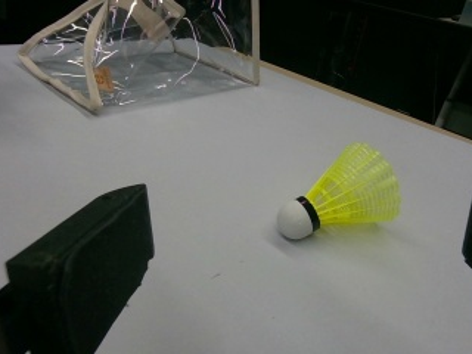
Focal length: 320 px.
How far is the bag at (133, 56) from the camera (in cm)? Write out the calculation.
Actual size ≈ 32.0 cm
Edge pixels: (19, 56), (258, 56)
Size in the image = 258 - 19 = 239 px
Distance = focal length · actual size / size in the image = 320 · 32.0 / 239 = 42.8 cm
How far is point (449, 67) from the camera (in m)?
1.60
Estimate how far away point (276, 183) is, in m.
0.28
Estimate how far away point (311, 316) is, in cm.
17.7
